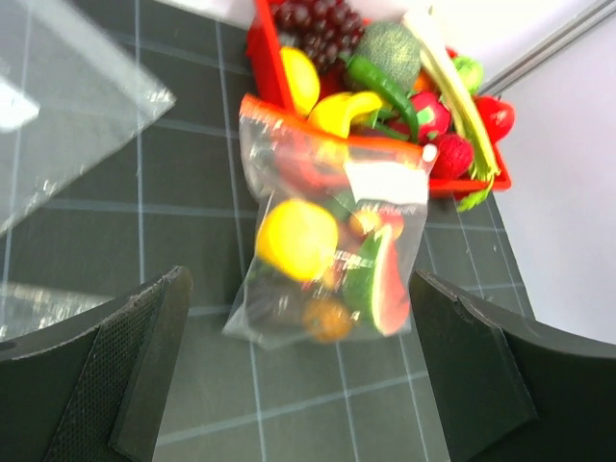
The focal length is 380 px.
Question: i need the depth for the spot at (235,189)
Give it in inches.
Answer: 17.6

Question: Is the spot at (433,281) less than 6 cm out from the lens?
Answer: no

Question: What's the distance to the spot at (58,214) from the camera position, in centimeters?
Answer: 33.9

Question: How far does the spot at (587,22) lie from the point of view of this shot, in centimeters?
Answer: 65.8

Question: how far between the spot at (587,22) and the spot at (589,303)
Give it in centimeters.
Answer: 49.3

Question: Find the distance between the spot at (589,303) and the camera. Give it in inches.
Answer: 25.8

